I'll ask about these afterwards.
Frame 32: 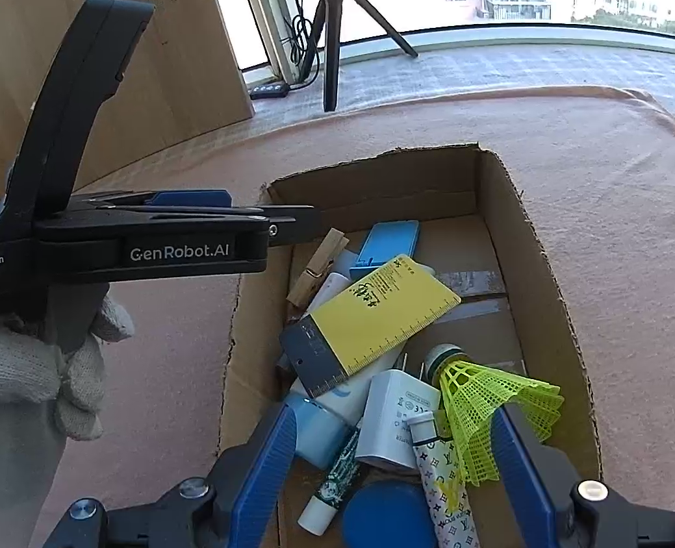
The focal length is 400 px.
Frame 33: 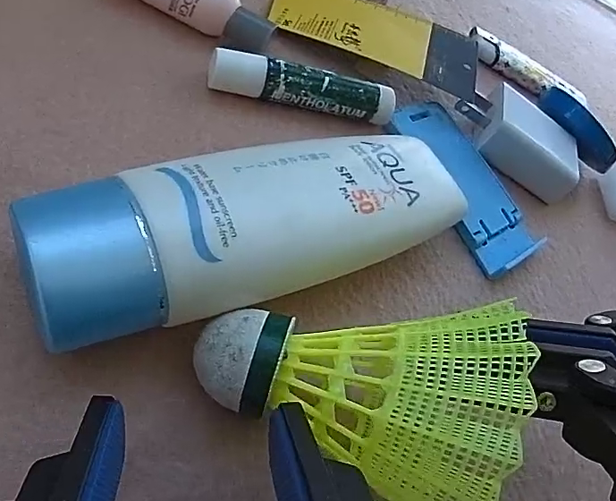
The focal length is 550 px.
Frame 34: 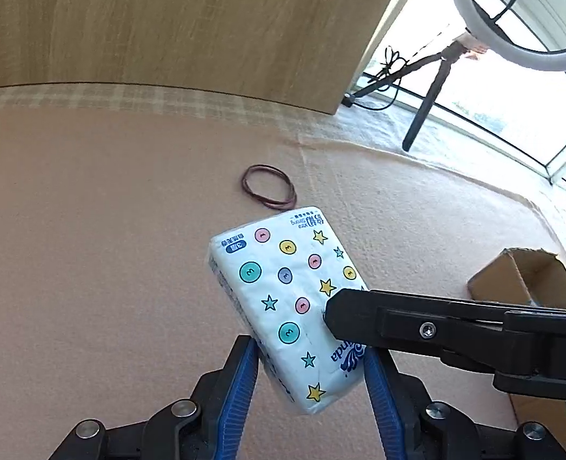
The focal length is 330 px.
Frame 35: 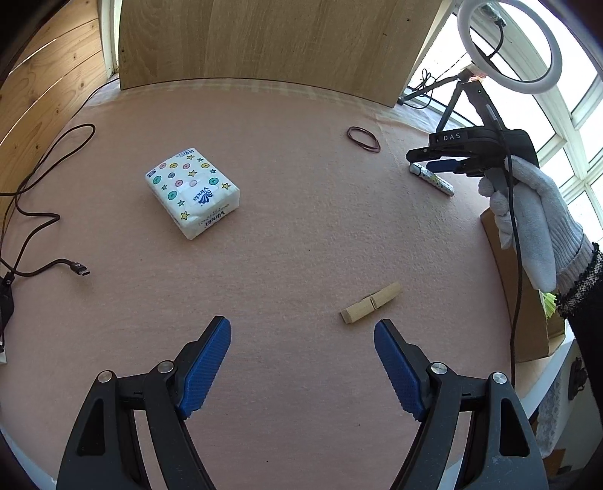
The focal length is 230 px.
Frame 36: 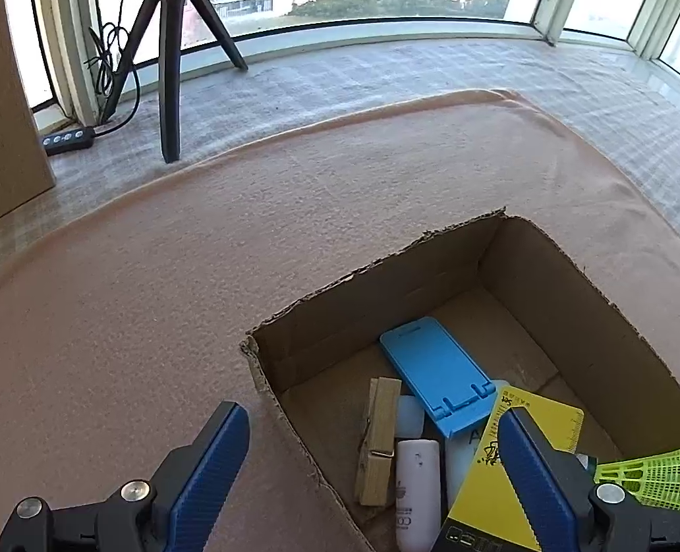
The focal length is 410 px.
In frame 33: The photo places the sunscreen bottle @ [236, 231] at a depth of 134 mm.
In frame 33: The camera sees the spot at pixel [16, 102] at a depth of 159 mm.
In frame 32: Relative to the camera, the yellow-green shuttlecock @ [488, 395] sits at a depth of 160 mm.
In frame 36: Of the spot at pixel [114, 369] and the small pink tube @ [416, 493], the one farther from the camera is the spot at pixel [114, 369].
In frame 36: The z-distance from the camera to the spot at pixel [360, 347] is 219 mm.
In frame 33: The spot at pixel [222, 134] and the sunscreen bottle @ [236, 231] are 61 mm apart.
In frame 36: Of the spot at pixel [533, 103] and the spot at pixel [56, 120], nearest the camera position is the spot at pixel [56, 120].
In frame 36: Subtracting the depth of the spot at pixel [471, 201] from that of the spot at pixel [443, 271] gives -93 mm.
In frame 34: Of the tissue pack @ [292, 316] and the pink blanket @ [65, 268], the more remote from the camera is the pink blanket.
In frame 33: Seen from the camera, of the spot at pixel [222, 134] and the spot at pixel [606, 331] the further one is the spot at pixel [222, 134].
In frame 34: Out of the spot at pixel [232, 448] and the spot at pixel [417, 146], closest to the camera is the spot at pixel [232, 448].
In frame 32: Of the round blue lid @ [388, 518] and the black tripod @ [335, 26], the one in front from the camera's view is the round blue lid.
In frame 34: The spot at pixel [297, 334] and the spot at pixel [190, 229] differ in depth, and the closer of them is the spot at pixel [297, 334].
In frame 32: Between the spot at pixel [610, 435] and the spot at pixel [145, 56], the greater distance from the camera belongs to the spot at pixel [145, 56].
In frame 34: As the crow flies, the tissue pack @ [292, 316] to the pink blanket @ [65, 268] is 163 mm.
